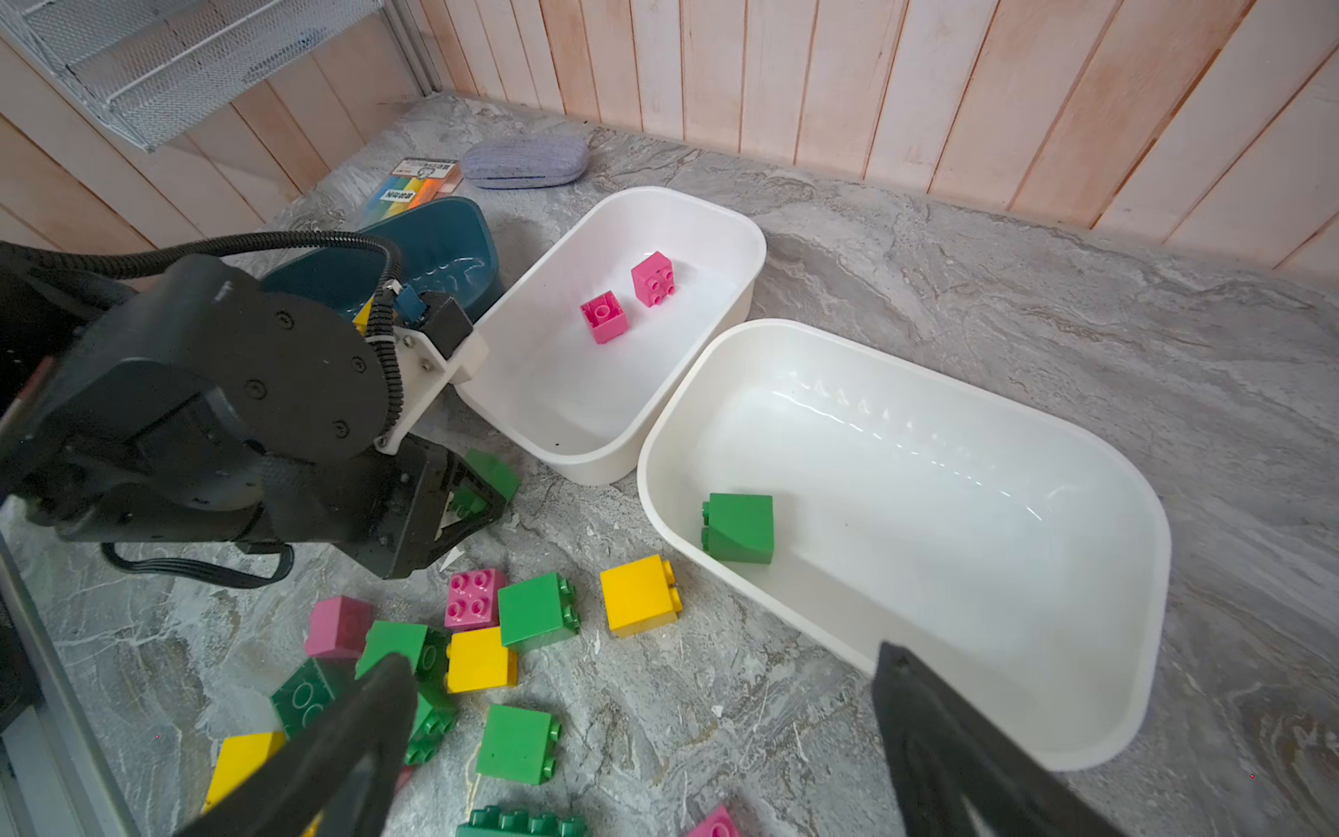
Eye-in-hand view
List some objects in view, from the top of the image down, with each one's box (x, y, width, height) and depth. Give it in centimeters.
- gray cloth: [461, 135, 128, 54], 53.7 cm
- white plastic bin: [457, 187, 309, 298], 38.3 cm
- blue plastic bin: [261, 197, 243, 124], 49.0 cm
- pink toy block: [631, 251, 44, 56], 41.0 cm
- pink toy block: [581, 292, 48, 53], 40.0 cm
- white plastic bin: [638, 320, 532, 449], 28.2 cm
- yellow toy block: [600, 555, 83, 83], 27.6 cm
- pink toy block: [445, 569, 62, 62], 30.7 cm
- pink toy block: [305, 596, 68, 65], 30.3 cm
- yellow toy block: [446, 626, 71, 67], 29.0 cm
- yellow toy block: [203, 732, 83, 79], 27.0 cm

